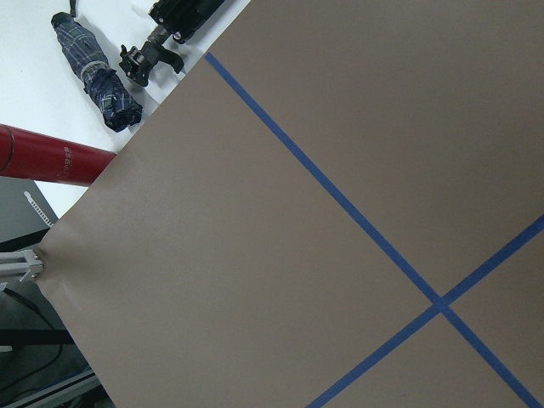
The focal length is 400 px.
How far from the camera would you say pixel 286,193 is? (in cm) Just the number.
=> 45.4
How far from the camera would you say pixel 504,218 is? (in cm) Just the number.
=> 38.1
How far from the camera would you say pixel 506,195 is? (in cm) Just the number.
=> 38.1
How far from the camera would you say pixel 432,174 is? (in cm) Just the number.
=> 40.4
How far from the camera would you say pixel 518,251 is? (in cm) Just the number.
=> 37.6
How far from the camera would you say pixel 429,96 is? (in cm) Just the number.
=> 40.9
